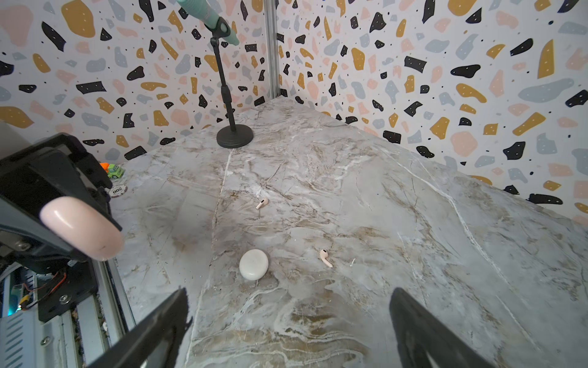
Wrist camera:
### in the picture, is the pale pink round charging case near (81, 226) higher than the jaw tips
yes

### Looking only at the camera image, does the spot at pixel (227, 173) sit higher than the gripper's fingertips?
yes

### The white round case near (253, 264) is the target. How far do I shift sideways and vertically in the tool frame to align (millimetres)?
left 58 mm; down 187 mm

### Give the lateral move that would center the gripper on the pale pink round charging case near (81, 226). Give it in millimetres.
left 129 mm

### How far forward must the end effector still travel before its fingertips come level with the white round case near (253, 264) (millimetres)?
approx. 193 mm

